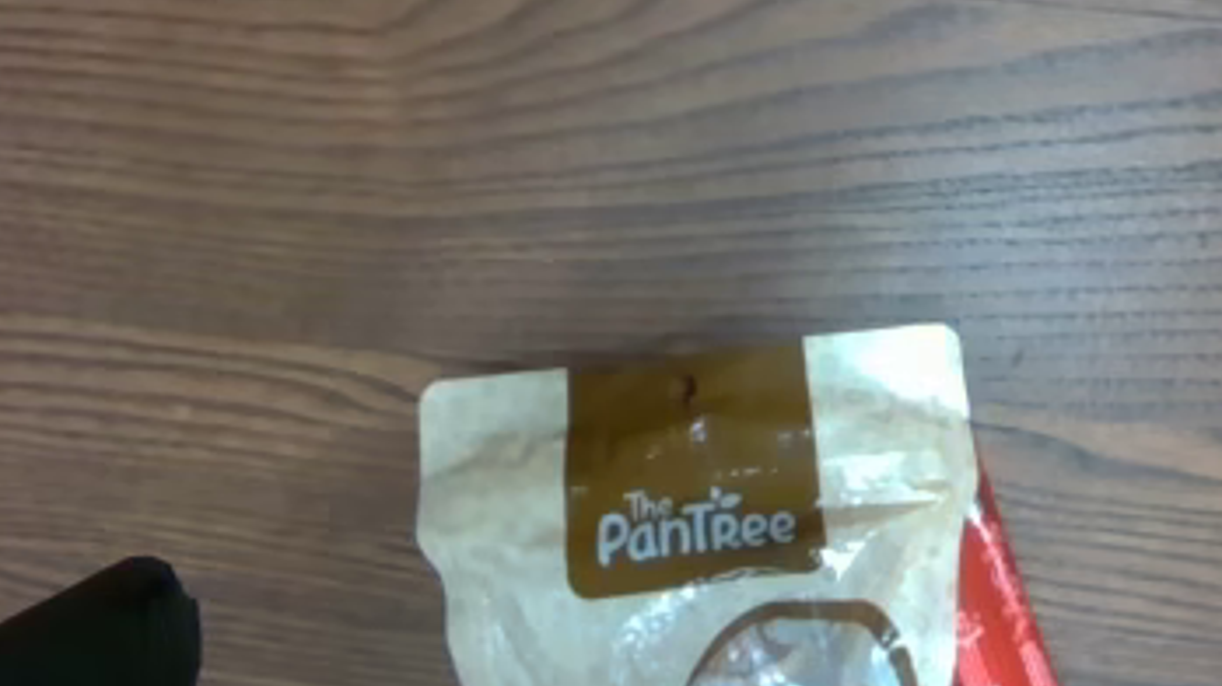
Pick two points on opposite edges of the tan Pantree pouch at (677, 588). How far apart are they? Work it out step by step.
True size ≈ 14.1 cm
Endpoints: (446, 588), (954, 588)
Size in the image = 954 - 446 = 508 px
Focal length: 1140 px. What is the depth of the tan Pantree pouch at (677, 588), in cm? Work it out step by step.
Distance = focal length · true size / size in the image = 1140 · 14.1 / 508 = 31.6 cm
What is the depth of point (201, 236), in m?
0.344
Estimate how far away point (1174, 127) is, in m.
0.340
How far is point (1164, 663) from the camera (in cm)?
32.5
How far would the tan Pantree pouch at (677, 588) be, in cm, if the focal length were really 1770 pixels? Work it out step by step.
Distance = focal length · true size / size in the image = 1770 · 14.1 / 508 = 49.1 cm
